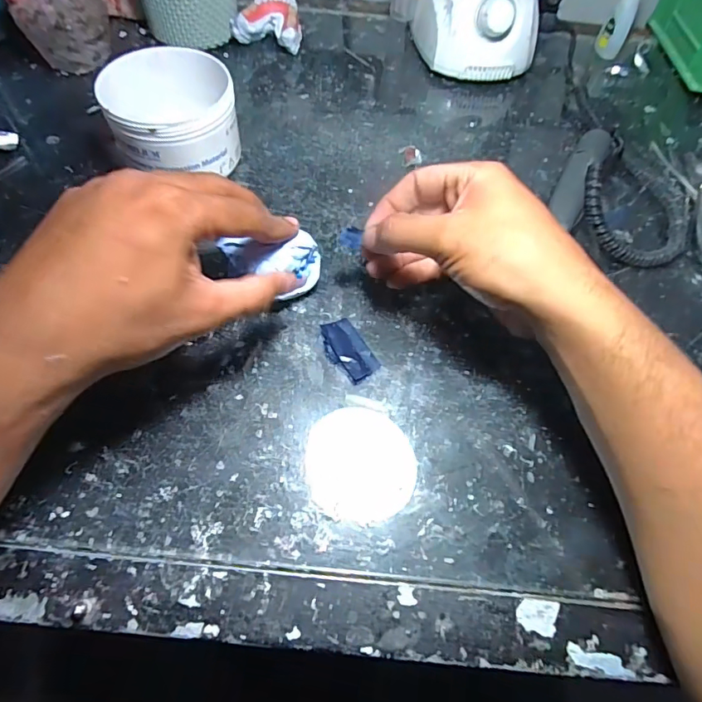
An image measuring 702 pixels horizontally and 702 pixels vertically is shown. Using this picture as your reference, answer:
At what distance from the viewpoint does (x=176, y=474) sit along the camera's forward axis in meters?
0.252

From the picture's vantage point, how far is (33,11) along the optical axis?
378 millimetres

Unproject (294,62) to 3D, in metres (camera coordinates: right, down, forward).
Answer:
(-0.057, -0.287, 0.460)

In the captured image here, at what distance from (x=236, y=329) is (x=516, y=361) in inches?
7.21

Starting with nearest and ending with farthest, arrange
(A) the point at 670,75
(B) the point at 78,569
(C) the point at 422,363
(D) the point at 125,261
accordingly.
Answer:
(D) the point at 125,261
(B) the point at 78,569
(C) the point at 422,363
(A) the point at 670,75

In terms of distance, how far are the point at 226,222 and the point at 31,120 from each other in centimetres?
30.2

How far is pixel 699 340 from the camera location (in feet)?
1.049

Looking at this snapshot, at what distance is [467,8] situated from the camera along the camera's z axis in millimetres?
414

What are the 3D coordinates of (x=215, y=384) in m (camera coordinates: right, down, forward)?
(-0.082, 0.020, 0.280)

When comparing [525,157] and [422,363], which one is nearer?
[422,363]

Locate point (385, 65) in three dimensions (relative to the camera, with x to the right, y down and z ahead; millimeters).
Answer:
(35, -287, 466)

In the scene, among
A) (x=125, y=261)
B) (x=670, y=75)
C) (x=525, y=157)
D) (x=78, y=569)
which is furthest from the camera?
(x=670, y=75)

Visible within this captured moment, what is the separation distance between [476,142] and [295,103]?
0.169 meters

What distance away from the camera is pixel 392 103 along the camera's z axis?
0.436 metres

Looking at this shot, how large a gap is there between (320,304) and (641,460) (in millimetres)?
201

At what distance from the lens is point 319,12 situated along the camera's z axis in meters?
0.509

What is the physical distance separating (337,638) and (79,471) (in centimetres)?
16.0

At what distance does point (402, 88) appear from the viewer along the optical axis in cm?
44.8

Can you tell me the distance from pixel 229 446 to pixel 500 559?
6.22 inches

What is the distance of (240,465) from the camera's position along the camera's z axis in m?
0.256

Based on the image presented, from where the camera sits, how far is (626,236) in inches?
14.27

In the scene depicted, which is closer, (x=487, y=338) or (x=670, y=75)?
(x=487, y=338)

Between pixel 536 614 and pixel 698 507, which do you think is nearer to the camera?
pixel 698 507
